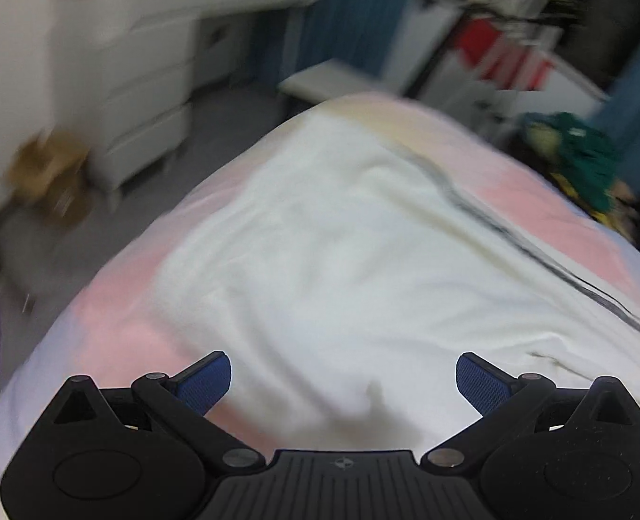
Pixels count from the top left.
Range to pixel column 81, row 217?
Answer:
101.3cm
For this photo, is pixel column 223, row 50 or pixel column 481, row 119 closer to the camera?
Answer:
Pixel column 481, row 119
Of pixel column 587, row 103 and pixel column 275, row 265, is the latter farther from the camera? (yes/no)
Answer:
No
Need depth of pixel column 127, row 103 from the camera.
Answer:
86.0cm
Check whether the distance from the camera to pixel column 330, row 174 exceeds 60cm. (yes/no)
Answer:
No
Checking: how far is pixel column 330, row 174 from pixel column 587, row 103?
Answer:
174.2cm
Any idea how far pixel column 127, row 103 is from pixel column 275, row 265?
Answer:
91.9cm
